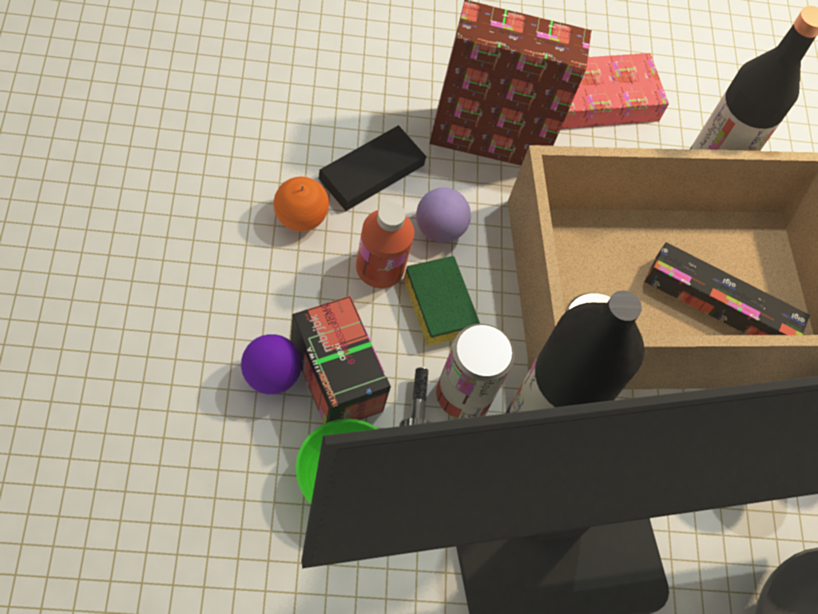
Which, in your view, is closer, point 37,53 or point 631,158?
point 631,158

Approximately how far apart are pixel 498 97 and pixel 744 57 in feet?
1.51

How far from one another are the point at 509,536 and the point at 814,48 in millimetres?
920

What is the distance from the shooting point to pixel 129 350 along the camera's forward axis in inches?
46.67

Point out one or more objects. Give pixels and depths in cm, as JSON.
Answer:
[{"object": "sponge", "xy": [439, 299], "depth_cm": 123.3}, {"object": "box", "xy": [371, 168], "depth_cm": 131.4}]

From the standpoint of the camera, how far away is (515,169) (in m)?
1.37

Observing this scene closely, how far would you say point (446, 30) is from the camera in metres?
1.46

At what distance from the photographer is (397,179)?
1331 mm

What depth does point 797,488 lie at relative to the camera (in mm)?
1079

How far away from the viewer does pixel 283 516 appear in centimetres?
112.3

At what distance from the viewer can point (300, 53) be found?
141.0 cm

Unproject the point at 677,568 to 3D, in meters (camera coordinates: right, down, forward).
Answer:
(0.293, 0.285, 1.155)

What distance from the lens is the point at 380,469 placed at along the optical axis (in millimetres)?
774

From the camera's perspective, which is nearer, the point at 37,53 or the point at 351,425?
the point at 351,425

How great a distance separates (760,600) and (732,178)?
0.52 meters

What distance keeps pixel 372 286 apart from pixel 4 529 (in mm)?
483

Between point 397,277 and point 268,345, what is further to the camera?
point 397,277

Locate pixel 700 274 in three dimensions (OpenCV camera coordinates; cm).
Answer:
(35.2, -3.9, 128.0)
